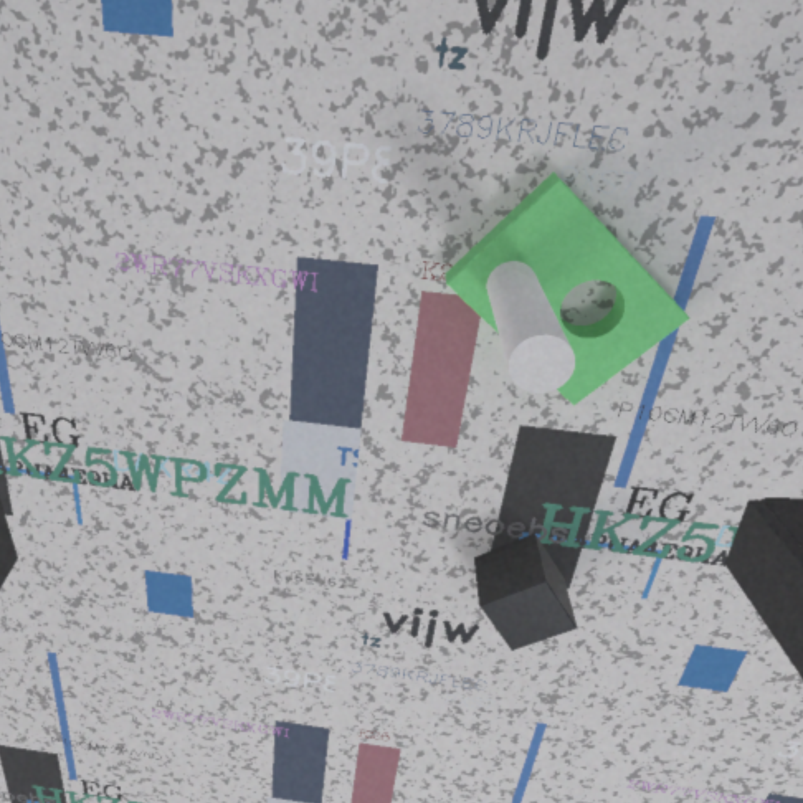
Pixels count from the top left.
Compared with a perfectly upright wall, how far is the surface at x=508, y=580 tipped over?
Around 0°.
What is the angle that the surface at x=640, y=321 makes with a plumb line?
Around 90°.
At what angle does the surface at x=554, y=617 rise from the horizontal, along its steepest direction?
Around 0°.
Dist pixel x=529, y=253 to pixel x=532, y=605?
Around 13.0 centimeters.
